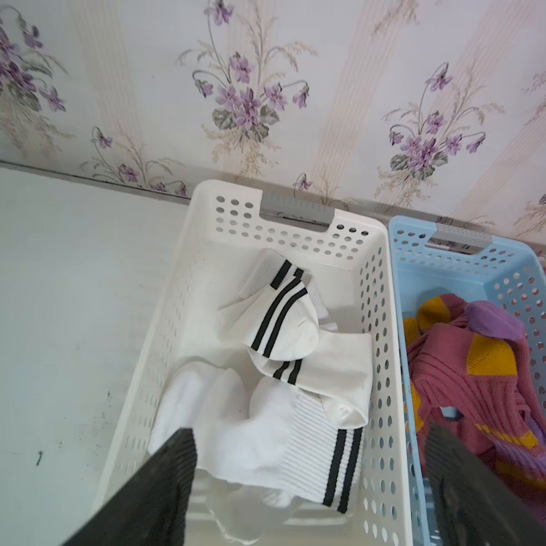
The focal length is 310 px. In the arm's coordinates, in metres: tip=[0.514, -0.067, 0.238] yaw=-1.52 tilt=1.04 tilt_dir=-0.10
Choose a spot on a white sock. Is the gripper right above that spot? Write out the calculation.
White sock: pixel (334, 372)
Where the gripper would land: (261, 458)
Error right in the image ≈ 0.064 m
Error up in the image ≈ 0.066 m
Image right, in the arm's axes = (cos(yaw), sin(yaw)) = (cos(-1.52), sin(-1.52)) = (0.051, -0.999)
Image up, in the arm's axes = (-sin(yaw), cos(yaw)) = (0.999, 0.051)
Move = error right × image right + error up × image up = 0.064 × (0.051, -0.999) + 0.066 × (0.999, 0.051) = (0.069, -0.061) m
Target = tip + move = (0.514, -0.067) + (0.069, -0.061) = (0.583, -0.128) m
Length of the move = √(0.069² + (-0.061)²) = 0.092 m
Lined up (within 0.02 m)? 0.092 ≥ 0.02, so no
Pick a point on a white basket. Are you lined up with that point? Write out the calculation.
White basket: pixel (225, 235)
Where the gripper would land: (261, 458)
Error right in the image ≈ -0.056 m
Error up in the image ≈ 0.216 m
Image right, in the arm's axes = (cos(yaw), sin(yaw)) = (cos(-1.52), sin(-1.52)) = (0.051, -0.999)
Image up, in the arm's axes = (-sin(yaw), cos(yaw)) = (0.999, 0.051)
Move = error right × image right + error up × image up = -0.056 × (0.051, -0.999) + 0.216 × (0.999, 0.051) = (0.213, 0.067) m
Target = tip + move = (0.514, -0.067) + (0.213, 0.067) = (0.727, 0.000) m
Length of the move = √(0.213² + 0.067²) = 0.223 m
Lined up (within 0.02 m)? 0.223 ≥ 0.02, so no
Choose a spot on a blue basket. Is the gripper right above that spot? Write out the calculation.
Blue basket: pixel (477, 266)
Where the gripper would land: (261, 458)
Error right in the image ≈ 0.283 m
Error up in the image ≈ 0.218 m
Image right, in the arm's axes = (cos(yaw), sin(yaw)) = (cos(-1.52), sin(-1.52)) = (0.051, -0.999)
Image up, in the arm's axes = (-sin(yaw), cos(yaw)) = (0.999, 0.051)
Move = error right × image right + error up × image up = 0.283 × (0.051, -0.999) + 0.218 × (0.999, 0.051) = (0.232, -0.272) m
Target = tip + move = (0.514, -0.067) + (0.232, -0.272) = (0.746, -0.339) m
Length of the move = √(0.232² + (-0.272)²) = 0.358 m
Lined up (within 0.02 m)? 0.358 ≥ 0.02, so no
